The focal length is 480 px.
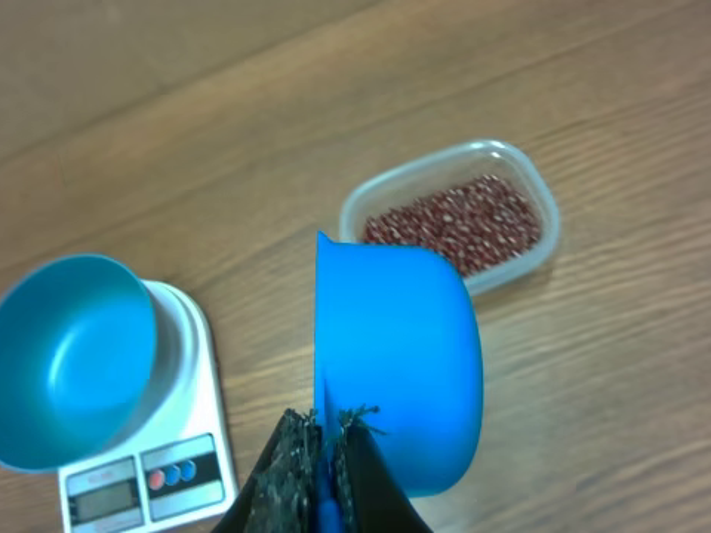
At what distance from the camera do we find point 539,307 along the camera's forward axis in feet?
1.339

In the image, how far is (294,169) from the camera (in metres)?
0.507

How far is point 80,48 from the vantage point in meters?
0.510

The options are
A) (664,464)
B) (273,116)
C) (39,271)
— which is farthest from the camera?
(273,116)

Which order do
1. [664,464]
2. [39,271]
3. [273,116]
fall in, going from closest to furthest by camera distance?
[664,464]
[39,271]
[273,116]

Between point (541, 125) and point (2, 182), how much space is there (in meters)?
0.639

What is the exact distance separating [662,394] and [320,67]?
464mm

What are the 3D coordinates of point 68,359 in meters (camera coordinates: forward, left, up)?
(0.426, 0.262, -0.085)

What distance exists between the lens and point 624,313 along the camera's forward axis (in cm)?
39.4

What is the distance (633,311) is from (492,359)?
11.7cm

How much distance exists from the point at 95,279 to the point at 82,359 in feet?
0.260

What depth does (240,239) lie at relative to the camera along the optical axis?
19.21 inches

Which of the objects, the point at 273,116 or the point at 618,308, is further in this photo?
the point at 273,116

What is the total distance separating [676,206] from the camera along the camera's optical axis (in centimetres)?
41.8

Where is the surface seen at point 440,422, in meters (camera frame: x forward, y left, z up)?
(0.096, -0.017, -0.031)

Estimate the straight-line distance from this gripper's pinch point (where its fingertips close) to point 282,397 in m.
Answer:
0.340

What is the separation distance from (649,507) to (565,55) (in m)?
0.416

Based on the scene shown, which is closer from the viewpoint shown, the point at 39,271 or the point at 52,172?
the point at 39,271

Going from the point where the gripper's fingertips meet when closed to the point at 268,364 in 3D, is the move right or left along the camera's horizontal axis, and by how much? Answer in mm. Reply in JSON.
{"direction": "left", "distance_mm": 74}

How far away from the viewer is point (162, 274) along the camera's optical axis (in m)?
0.489

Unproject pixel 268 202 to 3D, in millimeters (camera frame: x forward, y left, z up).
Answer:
(498, 91, 67)

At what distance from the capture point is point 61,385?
41.8cm

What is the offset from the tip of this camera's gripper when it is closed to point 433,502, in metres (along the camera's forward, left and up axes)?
(0.274, -0.063, -0.146)

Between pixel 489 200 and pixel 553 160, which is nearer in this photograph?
pixel 489 200

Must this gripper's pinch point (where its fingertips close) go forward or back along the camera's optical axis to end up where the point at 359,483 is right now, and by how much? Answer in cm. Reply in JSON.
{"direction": "back", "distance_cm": 3.0}

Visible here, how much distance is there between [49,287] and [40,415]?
0.109 m

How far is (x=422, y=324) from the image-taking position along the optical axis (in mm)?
101
